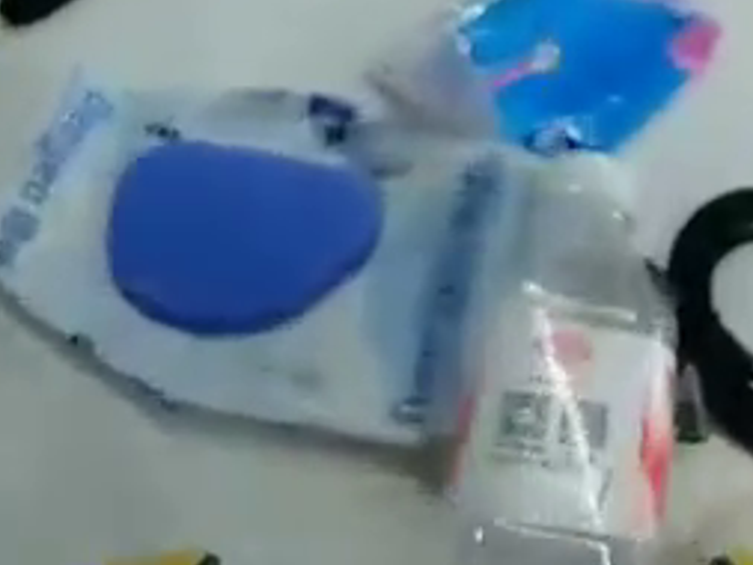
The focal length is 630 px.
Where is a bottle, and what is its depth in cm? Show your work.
Location: (561, 435)
Edge pixels: (454, 447), (665, 487)
Span in pixels = sqrt((665 - 454)^2 + (487 - 447)^2) = 215 px
Physical span ≈ 4.8 cm
Distance = focal length * physical span / span in pixels = 630 * 4.8 / 215 = 14.1 cm
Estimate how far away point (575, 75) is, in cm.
24.1
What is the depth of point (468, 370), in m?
0.160
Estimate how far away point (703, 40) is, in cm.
25.7
